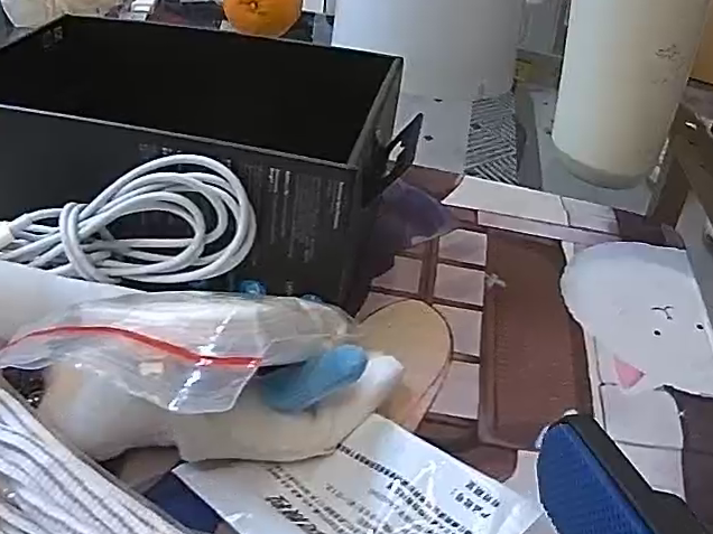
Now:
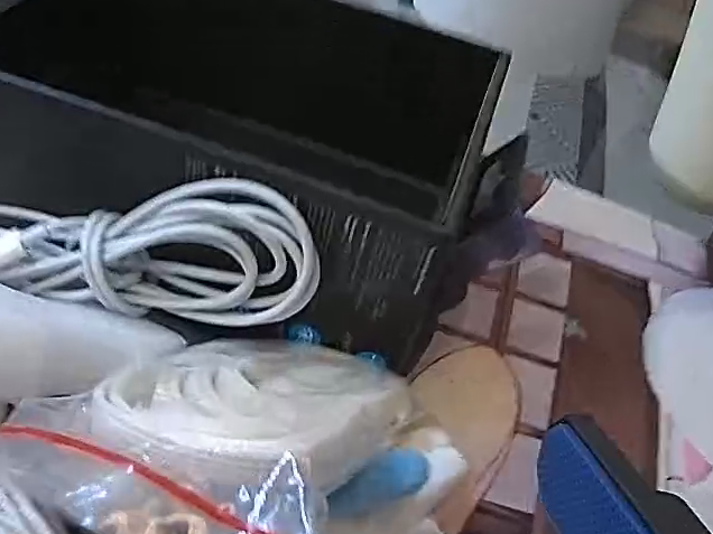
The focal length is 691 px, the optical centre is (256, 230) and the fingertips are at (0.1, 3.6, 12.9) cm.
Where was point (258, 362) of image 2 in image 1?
[212, 302]
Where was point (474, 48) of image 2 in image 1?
[372, 56]
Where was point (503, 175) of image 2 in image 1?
[405, 145]
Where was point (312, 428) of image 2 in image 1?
[261, 340]
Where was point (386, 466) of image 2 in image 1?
[327, 358]
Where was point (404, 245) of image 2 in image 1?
[320, 188]
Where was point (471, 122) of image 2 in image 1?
[371, 101]
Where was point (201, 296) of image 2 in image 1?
[160, 261]
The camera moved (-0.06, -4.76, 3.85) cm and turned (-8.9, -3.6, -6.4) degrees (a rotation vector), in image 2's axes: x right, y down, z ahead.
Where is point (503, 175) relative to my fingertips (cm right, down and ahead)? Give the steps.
Same point in image 1: (405, 145)
Lens distortion: small
Corrected for the turn = (405, 145) rotated by (8.9, 3.6, 6.4) degrees = (472, 52)
Disparity in y = 52 - 175 = -123 px
Pixels from centre = 52 - 230 = -178 px
Depth = (focal length * move down - pixels from centre * move ahead) / disparity = (691 * (-4.76) - (-178) * 3.85) / (-123) = (-3289.16 - (-685.3)) / (-123) = -2603.86 / (-123) = 21.2 cm
Right of the camera ≈ 7.9 cm
Down from the camera ≈ -1.8 cm
From the fingertips = (right, down, depth) - fingertips = (7.9, -1.8, 21.2) - (0.1, 3.6, 12.9) = (7.8, -5.4, 8.3) cm
Would the fingertips close on that exact spot? no
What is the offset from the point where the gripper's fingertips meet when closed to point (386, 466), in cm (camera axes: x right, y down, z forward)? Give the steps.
Same point in image 1: (327, 358)
Lens distortion: significant, but it mostly cancels in the depth
Corrected for the turn = (327, 358) rotated by (8.9, 3.6, 6.4) degrees = (361, 259)
Disparity in y = 259 - 466 = -207 px
Pixels from centre = 259 - 230 = 29 px
Depth = (focal length * move down - pixels from centre * move ahead) / disparity = (691 * (-4.76) - 29 * 3.85) / (-207) = (-3289.16 - 111.65) / (-207) = -3400.81 / (-207) = 16.4 cm
Right of the camera ≈ 3.2 cm
Down from the camera ≈ 5.9 cm
From the fingertips = (right, down, depth) - fingertips = (3.2, 5.9, 16.4) - (0.1, 3.6, 12.9) = (3.1, 2.3, 3.5) cm
Would the fingertips close on that exact spot? no
